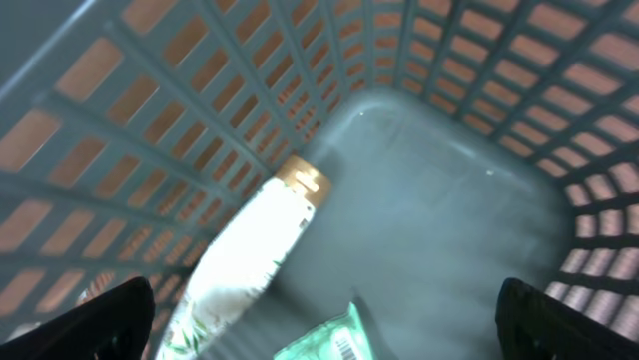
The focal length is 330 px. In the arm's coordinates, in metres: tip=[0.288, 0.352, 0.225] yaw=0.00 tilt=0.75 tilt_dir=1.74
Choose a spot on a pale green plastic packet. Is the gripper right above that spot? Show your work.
Pale green plastic packet: pixel (335, 341)
Spot straight below the gripper: (353, 282)
Gap right in the image ~ -0.013 m
Gap up in the image ~ -0.046 m
Image right, in the arm's axes = (cos(yaw), sin(yaw)) = (cos(0.00), sin(0.00)) = (1.000, 0.000)
Image up, in the arm's axes = (-sin(yaw), cos(yaw)) = (0.000, 1.000)
Move = gap right * image right + gap up * image up = -0.013 * (1.000, 0.000) + (-0.046) * (0.000, 1.000) = (-0.013, -0.046) m
New position = tip + move = (0.288, 0.352) + (-0.013, -0.046) = (0.275, 0.306) m
Distance to move = sqrt((-0.013)**2 + (-0.046)**2) = 0.048 m
Lined up (within 0.02 m)? 0.048 >= 0.02, so no
